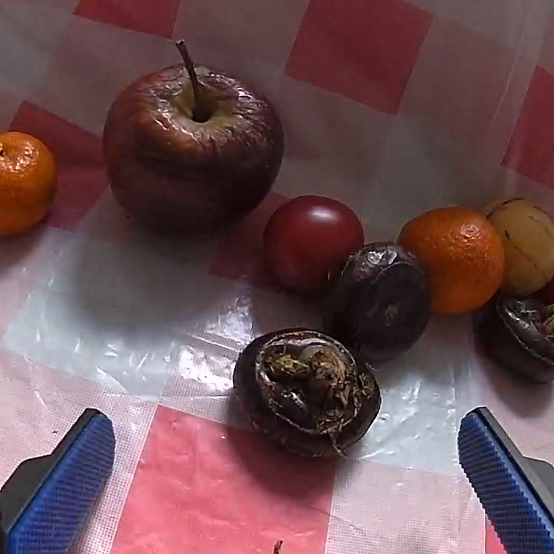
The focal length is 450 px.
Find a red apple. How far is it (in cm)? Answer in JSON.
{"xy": [195, 145], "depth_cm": 13.3}
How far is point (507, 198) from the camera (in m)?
0.21
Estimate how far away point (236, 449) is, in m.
0.13
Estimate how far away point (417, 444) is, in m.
0.14
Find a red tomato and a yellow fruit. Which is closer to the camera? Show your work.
Red tomato: at (312, 236), depth: about 15.2 cm
Yellow fruit: at (533, 246), depth: about 17.5 cm
Depths: 15.2 < 17.5
Answer: red tomato
